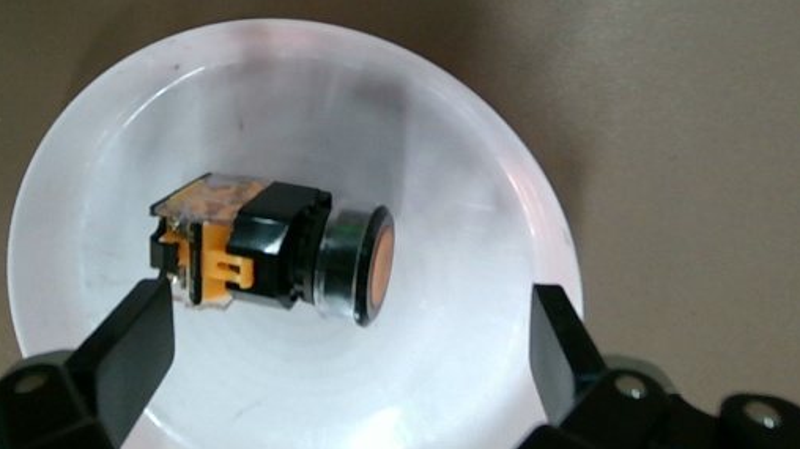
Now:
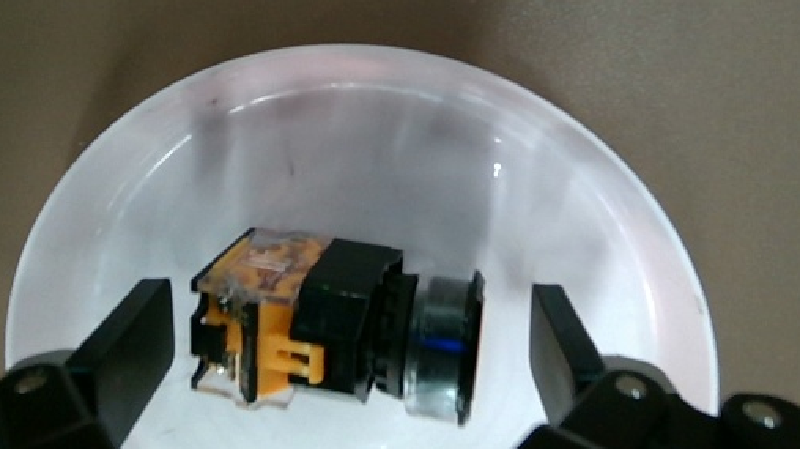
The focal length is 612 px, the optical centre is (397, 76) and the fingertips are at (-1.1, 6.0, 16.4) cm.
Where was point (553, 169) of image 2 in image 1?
[455, 130]
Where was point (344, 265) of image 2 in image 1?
[276, 200]
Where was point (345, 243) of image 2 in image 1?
[282, 185]
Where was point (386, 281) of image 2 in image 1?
[310, 212]
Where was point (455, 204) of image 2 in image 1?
[375, 154]
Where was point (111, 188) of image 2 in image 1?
[93, 136]
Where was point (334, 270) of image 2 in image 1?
[267, 203]
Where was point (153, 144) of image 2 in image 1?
[127, 101]
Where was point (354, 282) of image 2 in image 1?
[280, 212]
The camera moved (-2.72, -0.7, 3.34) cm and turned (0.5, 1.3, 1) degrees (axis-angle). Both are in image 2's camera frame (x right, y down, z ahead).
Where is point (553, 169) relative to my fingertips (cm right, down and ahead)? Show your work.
In image 1: (455, 130)
Lens distortion: small
Corrected for the turn = (455, 130) rotated by (-0.5, -1.3, -1) degrees = (442, 134)
Disparity in x = 442 - 553 = -111 px
Pixels from centre = 442 - 397 = 45 px
Depth = (focal length · move right - pixels from centre · move ahead) / disparity = (612 · (-2.72) - 45 · 3.34) / (-111) = (-1664.64 - 150.3) / (-111) = -1814.94 / (-111) = 16.4 cm
Right of the camera = (x - centre x) · depth / focal length = (553 - 397) · 16.4 / 612 = 4.2 cm
Down from the camera = (y - centre y) · depth / focal length = (169 - 76) · 16.4 / 612 = 2.5 cm
Offset = (right, down, depth) - fingertips = (4.2, 2.5, 16.4) - (-1.1, 6.0, 16.4) = (5.3, -3.5, 0.0) cm
Between the fingers? no
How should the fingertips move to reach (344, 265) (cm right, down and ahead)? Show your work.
In image 1: (276, 200)
Lens distortion: small
Corrected for the turn = (276, 200) rotated by (-0.5, -1.3, -1) degrees = (264, 208)
Disparity in x = 264 - 344 = -80 px
Pixels from centre = 264 - 397 = -133 px
Depth = (focal length · move right - pixels from centre · move ahead) / disparity = (612 · (-2.72) - (-133) · 3.34) / (-80) = (-1664.64 - (-444.22)) / (-80) = -1220.42 / (-80) = 15.3 cm
Right of the camera = (x - centre x) · depth / focal length = (344 - 397) · 15.3 / 612 = -1.3 cm
Down from the camera = (y - centre y) · depth / focal length = (265 - 76) · 15.3 / 612 = 4.7 cm
Offset = (right, down, depth) - fingertips = (-1.3, 4.7, 15.3) - (-1.1, 6.0, 16.4) = (-0.2, -1.3, -1.1) cm
Between the fingers? maybe
